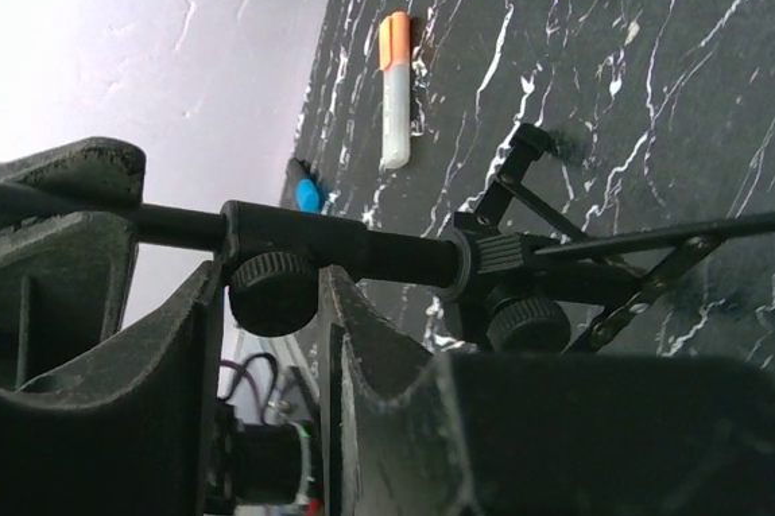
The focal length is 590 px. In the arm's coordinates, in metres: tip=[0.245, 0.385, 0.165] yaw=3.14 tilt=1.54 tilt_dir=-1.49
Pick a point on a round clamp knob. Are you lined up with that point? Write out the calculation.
Round clamp knob: pixel (274, 278)
Spot straight below the gripper: (270, 275)
Gap right in the picture ≈ 0.013 m
Gap up in the picture ≈ -0.007 m
Picture right, in the arm's axes = (cos(yaw), sin(yaw)) = (cos(3.14), sin(3.14)) = (-1.000, 0.002)
Picture up, in the arm's axes = (-sin(yaw), cos(yaw)) = (-0.002, -1.000)
Move = gap right * picture right + gap up * picture up = 0.013 * (-1.000, 0.002) + (-0.007) * (-0.002, -1.000) = (-0.013, 0.007) m
Target = tip + move = (0.245, 0.385) + (-0.013, 0.007) = (0.232, 0.392) m
Distance to move = sqrt((-0.013)^2 + 0.007^2) = 0.015 m
Lined up (within 0.02 m)? 0.015 < 0.02, so yes
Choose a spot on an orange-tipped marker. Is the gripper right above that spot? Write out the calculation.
Orange-tipped marker: pixel (398, 24)
Spot straight below the gripper: (270, 275)
Gap right in the picture ≈ -0.105 m, after correcting for the viewing angle (in raw pixels, the point is right of the landing spot)
Gap up in the picture ≈ 0.281 m
Picture right, in the arm's axes = (cos(yaw), sin(yaw)) = (cos(3.14), sin(3.14)) = (-1.000, 0.002)
Picture up, in the arm's axes = (-sin(yaw), cos(yaw)) = (-0.002, -1.000)
Move = gap right * picture right + gap up * picture up = -0.105 * (-1.000, 0.002) + 0.281 * (-0.002, -1.000) = (0.104, -0.281) m
Target = tip + move = (0.245, 0.385) + (0.104, -0.281) = (0.349, 0.104) m
Distance to move = sqrt(0.104^2 + (-0.281)^2) = 0.300 m
Lined up (within 0.02 m)? 0.300 >= 0.02, so no
